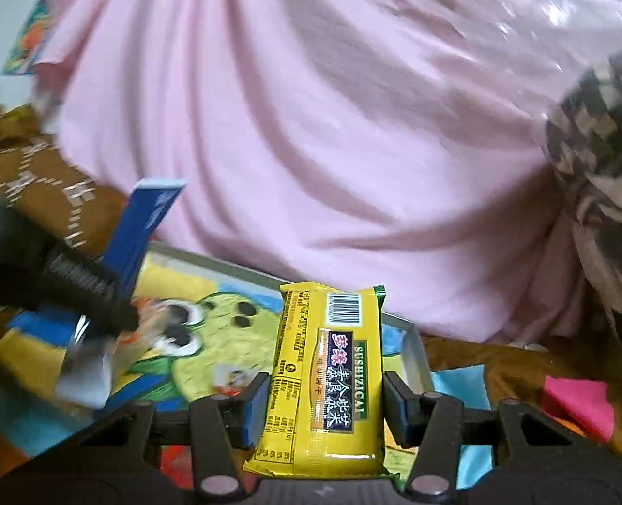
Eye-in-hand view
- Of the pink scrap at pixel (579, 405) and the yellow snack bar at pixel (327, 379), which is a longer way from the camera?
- The pink scrap
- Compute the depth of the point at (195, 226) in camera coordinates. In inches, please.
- 17.1 inches
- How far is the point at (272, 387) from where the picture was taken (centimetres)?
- 13.1 centimetres
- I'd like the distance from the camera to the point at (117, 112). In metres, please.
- 0.429 metres
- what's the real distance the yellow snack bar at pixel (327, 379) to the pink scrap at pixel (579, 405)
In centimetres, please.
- 27.8 centimetres
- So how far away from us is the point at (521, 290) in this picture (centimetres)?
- 44.5 centimetres
